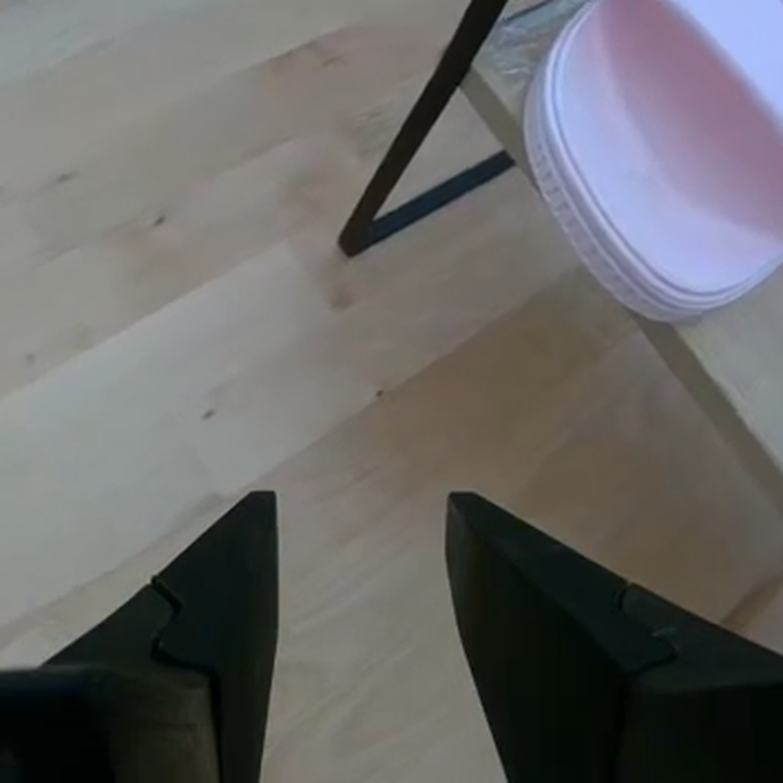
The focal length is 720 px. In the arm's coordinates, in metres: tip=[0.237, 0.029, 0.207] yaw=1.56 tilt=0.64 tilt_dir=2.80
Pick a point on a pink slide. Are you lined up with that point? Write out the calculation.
Pink slide: at (693, 140)
Spot straight below the gripper: (205, 556)
Gap right in the image ~ 0.118 m
Gap up in the image ~ 0.112 m
Image right, in the arm's axes = (cos(yaw), sin(yaw)) = (cos(1.56), sin(1.56)) = (0.011, 1.000)
Image up, in the arm's axes = (-sin(yaw), cos(yaw)) = (-1.000, 0.011)
Move = gap right * image right + gap up * image up = 0.118 * (0.011, 1.000) + 0.112 * (-1.000, 0.011) = (-0.111, 0.119) m
Target = tip + move = (0.237, 0.029) + (-0.111, 0.119) = (0.126, 0.148) m
Distance to move = sqrt((-0.111)**2 + 0.119**2) = 0.163 m
Lined up (within 0.02 m)? 0.163 >= 0.02, so no
